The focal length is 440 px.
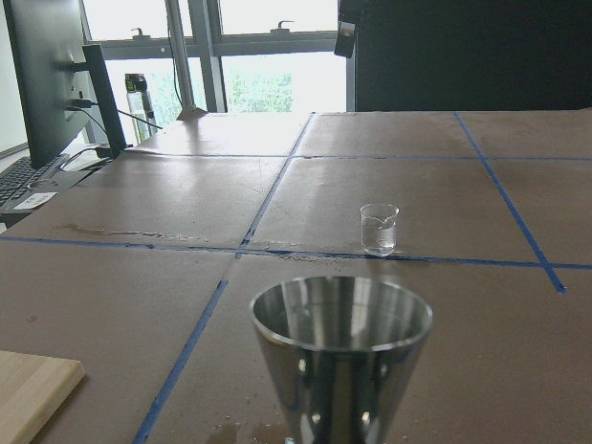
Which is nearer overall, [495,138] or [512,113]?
[495,138]

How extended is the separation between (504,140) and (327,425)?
95.9 cm

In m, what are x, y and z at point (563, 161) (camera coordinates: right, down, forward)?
(0.525, -0.119, 0.866)

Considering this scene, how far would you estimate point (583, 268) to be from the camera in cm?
54.8

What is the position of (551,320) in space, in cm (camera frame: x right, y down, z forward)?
(26.9, 10.3, 46.5)

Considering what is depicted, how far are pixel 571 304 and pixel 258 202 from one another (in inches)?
19.04

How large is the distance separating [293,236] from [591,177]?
55.8 centimetres

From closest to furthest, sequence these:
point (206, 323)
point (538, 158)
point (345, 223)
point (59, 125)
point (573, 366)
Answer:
point (573, 366), point (206, 323), point (345, 223), point (538, 158), point (59, 125)

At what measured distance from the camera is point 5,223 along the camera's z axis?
2.868 ft

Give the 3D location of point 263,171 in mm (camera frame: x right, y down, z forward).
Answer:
(-66, -102, 907)

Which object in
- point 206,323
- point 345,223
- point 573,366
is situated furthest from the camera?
point 345,223

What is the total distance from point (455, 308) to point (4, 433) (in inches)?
17.27

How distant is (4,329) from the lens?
0.497 m

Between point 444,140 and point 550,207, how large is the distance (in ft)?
1.227

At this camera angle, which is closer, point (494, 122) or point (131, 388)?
point (131, 388)

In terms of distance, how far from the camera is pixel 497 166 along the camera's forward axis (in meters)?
0.865

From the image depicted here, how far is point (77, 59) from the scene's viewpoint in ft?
3.585

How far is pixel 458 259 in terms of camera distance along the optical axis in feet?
1.895

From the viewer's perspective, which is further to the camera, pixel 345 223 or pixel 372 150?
pixel 372 150

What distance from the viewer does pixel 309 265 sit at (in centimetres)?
58.5

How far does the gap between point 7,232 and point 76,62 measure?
1.732 feet

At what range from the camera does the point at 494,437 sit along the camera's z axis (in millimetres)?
347

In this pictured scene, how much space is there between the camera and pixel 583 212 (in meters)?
0.673
